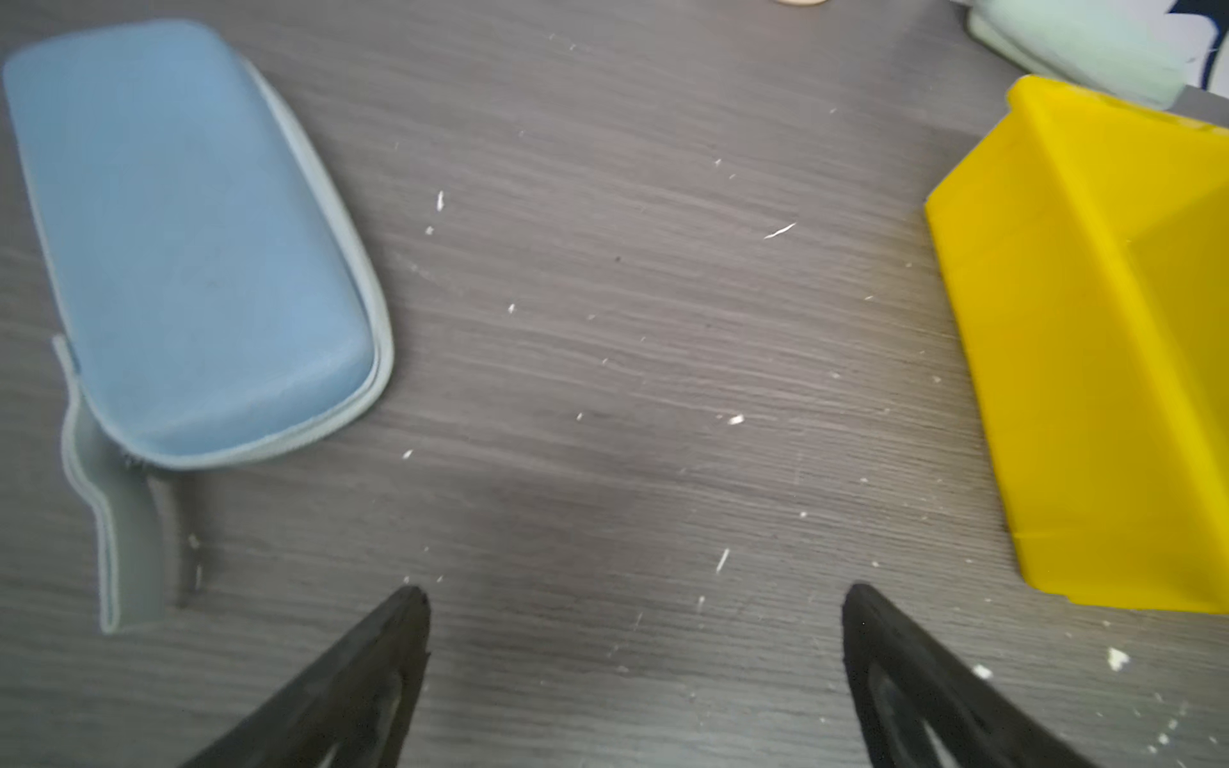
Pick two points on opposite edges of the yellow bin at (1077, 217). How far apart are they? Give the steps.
Real size ≈ 23.9 cm
Edge pixels: (1077, 87), (1077, 602)
Size in pixels = 602 - 87 = 515 px
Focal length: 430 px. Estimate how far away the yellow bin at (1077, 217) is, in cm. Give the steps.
Distance from the camera = focal length · real size / size in pixels = 430 · 23.9 / 515 = 20.0 cm
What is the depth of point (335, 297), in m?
0.157
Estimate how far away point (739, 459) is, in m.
0.193
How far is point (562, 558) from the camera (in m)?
0.165
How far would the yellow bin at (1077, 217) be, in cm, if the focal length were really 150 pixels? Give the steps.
Distance from the camera = focal length · real size / size in pixels = 150 · 23.9 / 515 = 7.0 cm
